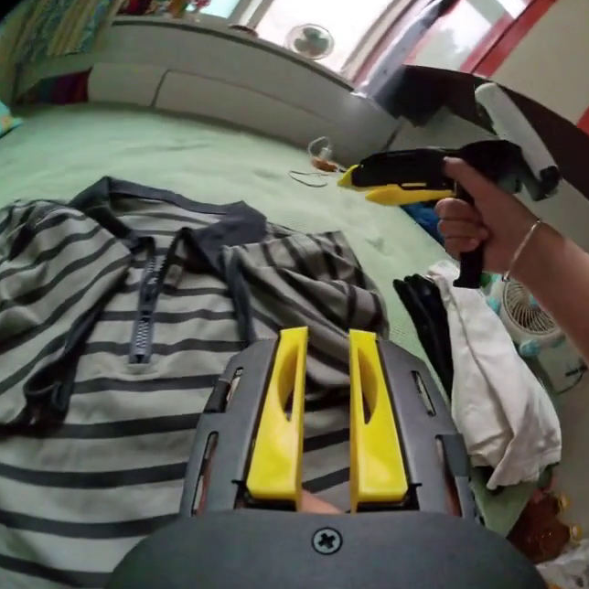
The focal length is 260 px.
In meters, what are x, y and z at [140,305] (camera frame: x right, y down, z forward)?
(-0.170, 0.005, 0.259)

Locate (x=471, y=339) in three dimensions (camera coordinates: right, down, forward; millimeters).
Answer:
(260, 57, 315)

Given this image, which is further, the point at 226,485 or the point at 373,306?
the point at 373,306

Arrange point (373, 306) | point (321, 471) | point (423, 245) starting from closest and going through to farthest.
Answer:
point (321, 471) < point (373, 306) < point (423, 245)

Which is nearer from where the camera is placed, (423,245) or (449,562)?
(449,562)

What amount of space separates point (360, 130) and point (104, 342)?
1.964 metres

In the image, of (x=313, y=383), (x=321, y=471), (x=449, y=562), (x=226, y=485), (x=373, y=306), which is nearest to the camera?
(x=449, y=562)

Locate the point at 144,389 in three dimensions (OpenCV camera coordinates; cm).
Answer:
(-13.6, 7.6, 19.8)

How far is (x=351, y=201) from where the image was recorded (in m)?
0.921

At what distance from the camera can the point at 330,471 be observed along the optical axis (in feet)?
0.648

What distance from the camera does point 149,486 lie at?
14.5 cm

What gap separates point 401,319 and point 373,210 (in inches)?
25.52

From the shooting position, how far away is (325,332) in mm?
280

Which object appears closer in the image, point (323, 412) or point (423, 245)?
point (323, 412)

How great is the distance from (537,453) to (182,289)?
54.7cm

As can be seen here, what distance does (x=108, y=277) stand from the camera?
254 mm

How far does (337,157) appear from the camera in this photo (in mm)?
1716

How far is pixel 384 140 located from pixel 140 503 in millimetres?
2209

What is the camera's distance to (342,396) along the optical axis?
0.262 metres

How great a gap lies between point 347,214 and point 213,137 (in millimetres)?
682

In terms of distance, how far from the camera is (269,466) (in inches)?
2.39

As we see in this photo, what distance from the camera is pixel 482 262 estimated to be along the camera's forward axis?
0.196 metres

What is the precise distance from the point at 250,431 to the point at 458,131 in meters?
1.944
